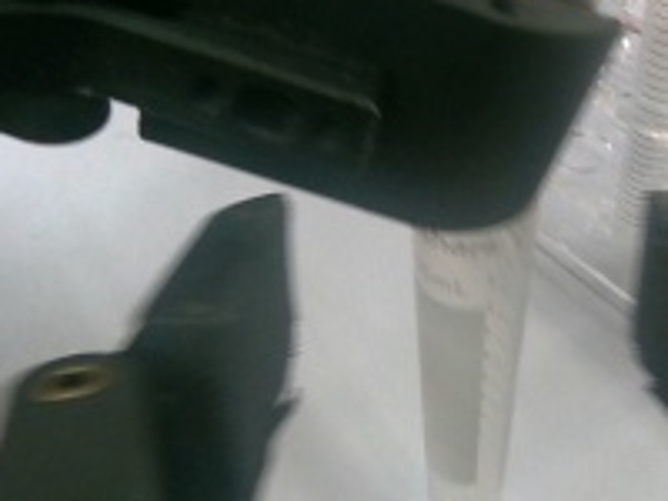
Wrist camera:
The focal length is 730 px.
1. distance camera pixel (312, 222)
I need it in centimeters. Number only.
25.4
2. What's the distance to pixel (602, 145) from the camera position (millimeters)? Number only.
186
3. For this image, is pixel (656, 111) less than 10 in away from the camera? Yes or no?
Yes
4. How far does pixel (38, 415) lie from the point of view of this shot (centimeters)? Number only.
7.7
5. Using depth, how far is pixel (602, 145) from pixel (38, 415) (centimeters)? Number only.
15.5
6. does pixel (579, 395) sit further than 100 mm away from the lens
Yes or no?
Yes
